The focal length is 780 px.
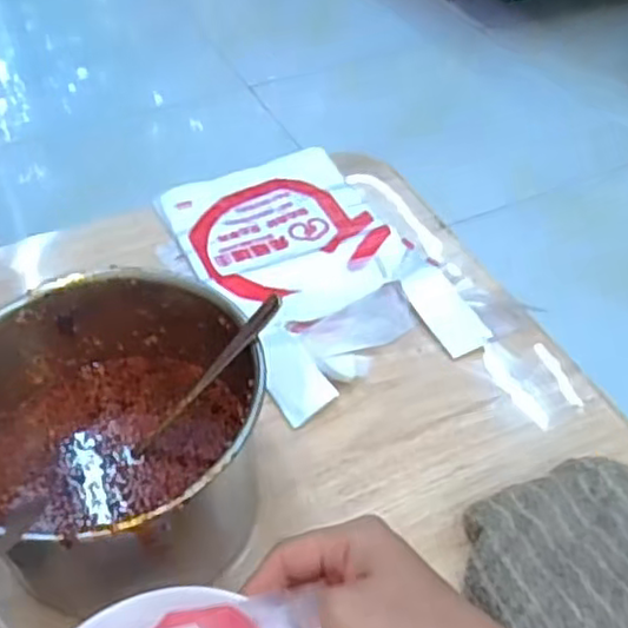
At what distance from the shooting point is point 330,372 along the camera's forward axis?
1.613 feet

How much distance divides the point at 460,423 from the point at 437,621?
177mm

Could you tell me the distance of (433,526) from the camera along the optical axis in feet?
1.410

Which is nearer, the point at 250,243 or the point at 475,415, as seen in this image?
the point at 475,415

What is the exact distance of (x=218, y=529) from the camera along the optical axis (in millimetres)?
405

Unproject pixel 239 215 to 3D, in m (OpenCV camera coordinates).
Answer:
(-0.058, -0.078, 0.612)

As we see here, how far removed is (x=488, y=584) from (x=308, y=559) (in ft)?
0.310

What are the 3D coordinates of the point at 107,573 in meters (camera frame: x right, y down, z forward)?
(-0.102, 0.128, 0.392)

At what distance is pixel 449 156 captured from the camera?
2.070 meters

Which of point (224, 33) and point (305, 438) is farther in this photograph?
point (224, 33)

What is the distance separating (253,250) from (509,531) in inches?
11.19

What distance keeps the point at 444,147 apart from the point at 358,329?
1.670m

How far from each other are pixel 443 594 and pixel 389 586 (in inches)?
0.92

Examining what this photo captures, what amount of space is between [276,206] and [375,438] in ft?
0.749

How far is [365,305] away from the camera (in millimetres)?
529

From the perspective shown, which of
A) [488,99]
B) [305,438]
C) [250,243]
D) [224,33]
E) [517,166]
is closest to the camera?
[305,438]

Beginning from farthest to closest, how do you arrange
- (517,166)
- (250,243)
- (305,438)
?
(517,166), (250,243), (305,438)

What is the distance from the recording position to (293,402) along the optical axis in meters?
0.482

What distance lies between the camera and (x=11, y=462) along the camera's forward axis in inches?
16.45

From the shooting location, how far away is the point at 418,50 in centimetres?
242.1

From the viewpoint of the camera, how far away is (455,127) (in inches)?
84.37

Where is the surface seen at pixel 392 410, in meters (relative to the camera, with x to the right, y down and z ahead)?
(0.049, 0.060, 0.485)
